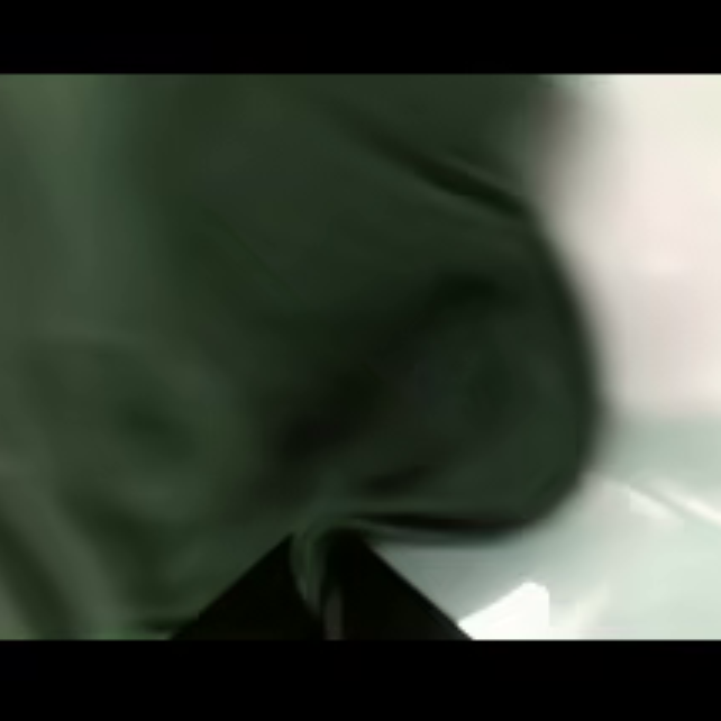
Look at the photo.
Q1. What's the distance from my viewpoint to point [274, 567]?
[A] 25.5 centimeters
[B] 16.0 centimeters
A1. B

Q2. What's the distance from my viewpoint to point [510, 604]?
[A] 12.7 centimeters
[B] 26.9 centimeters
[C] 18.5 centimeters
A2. C

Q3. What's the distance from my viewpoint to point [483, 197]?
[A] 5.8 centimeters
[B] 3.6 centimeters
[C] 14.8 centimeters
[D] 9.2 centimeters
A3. C

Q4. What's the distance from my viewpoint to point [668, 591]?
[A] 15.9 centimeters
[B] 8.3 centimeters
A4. A

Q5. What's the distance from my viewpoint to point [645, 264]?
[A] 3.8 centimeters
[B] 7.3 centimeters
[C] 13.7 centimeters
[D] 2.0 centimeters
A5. C

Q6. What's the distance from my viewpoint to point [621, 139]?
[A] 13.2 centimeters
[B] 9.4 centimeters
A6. A

